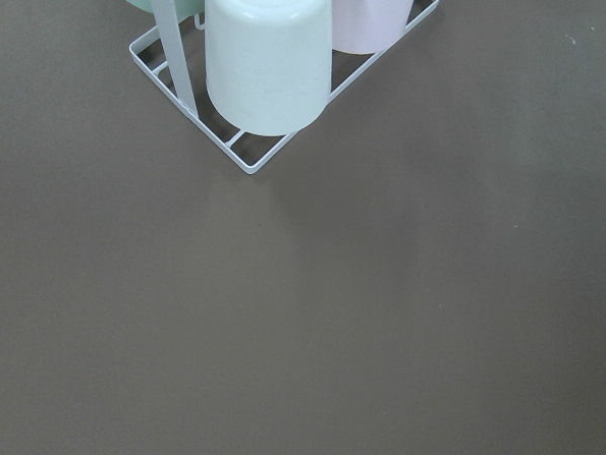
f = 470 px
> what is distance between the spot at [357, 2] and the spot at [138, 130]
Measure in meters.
Approximately 0.184 m
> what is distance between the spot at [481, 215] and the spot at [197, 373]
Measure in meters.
Approximately 0.243 m
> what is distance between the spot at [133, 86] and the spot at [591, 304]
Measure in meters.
Approximately 0.390 m
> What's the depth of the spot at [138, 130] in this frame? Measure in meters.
Approximately 0.352 m
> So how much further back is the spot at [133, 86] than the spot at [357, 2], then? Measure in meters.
Approximately 0.094 m
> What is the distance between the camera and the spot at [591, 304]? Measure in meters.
Approximately 0.366 m
